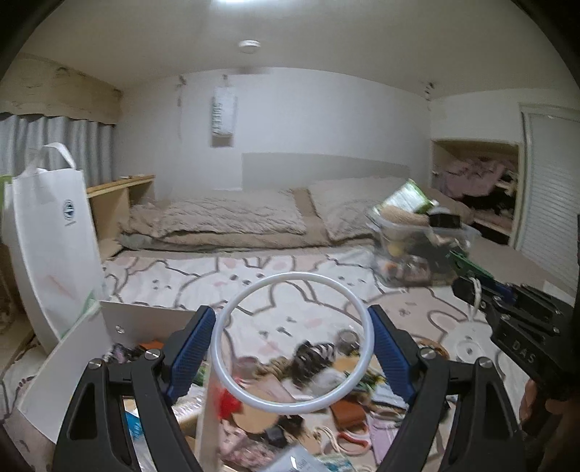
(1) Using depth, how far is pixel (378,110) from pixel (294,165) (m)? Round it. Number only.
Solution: 0.71
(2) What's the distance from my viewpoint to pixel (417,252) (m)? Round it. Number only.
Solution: 0.60
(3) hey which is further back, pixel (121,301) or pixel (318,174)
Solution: pixel (318,174)
